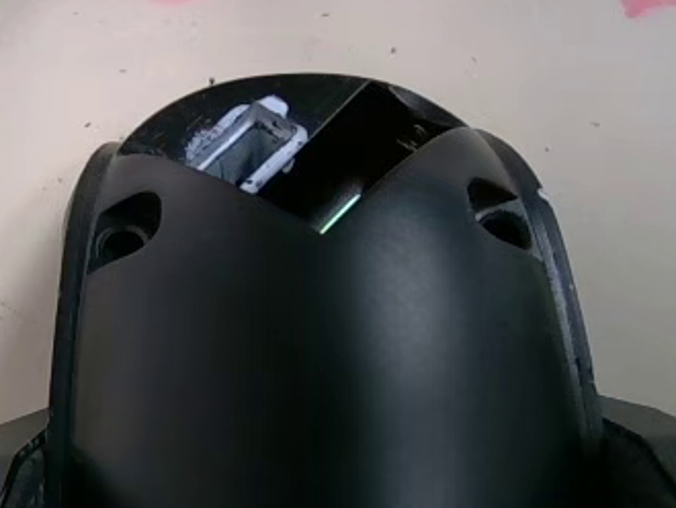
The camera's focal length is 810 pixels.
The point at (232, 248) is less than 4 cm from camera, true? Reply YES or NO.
NO
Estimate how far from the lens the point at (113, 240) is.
9.3 cm
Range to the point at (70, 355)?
8.4 cm
